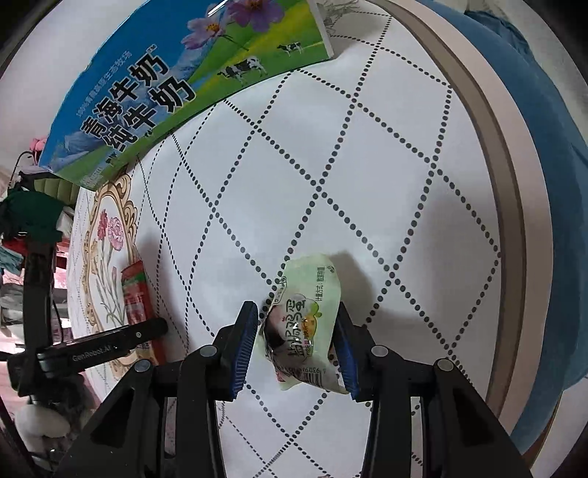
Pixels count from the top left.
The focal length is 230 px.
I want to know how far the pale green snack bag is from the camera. 9.7 centimetres.
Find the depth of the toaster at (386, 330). Toaster not found.
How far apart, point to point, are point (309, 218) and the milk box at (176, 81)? 15.9 centimetres.
